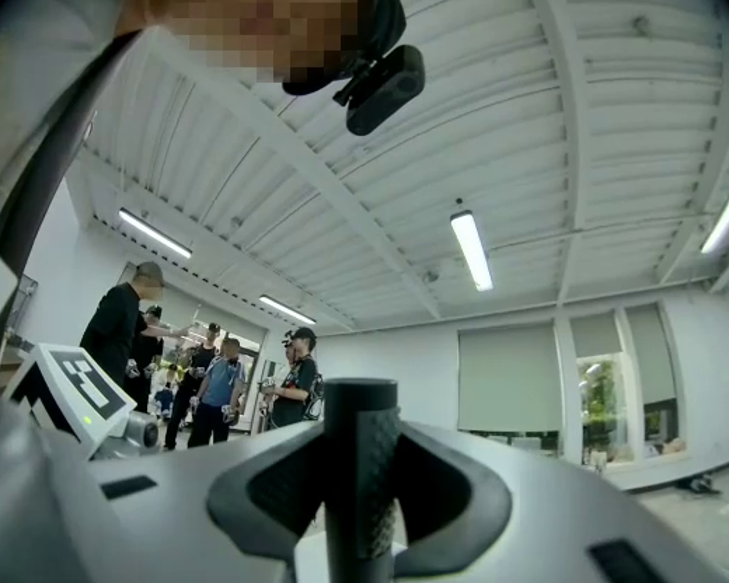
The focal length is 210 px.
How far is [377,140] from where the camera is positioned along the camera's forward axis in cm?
145.0

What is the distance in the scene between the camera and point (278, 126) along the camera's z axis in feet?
4.301

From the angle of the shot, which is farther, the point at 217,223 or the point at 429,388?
the point at 429,388

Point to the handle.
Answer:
[360,501]

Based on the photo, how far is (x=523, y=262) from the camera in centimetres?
225.1

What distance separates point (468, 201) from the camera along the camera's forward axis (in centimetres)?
176.9

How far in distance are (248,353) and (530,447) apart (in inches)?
218.08

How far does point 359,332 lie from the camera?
4.500 metres

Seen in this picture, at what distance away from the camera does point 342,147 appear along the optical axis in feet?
5.011

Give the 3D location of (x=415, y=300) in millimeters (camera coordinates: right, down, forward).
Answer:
(832, 142, 3393)

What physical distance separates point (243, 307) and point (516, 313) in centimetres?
535.6

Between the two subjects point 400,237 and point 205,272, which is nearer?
point 400,237

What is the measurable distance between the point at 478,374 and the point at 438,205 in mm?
2565

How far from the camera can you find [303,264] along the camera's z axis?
2.946m

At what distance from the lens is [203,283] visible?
3817mm

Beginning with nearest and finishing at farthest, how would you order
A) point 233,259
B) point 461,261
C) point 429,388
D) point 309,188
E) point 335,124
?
point 335,124 → point 309,188 → point 461,261 → point 233,259 → point 429,388

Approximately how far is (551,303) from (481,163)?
2362 millimetres

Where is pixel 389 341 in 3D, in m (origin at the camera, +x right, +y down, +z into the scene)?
(0.477, 0.960, 4.002)
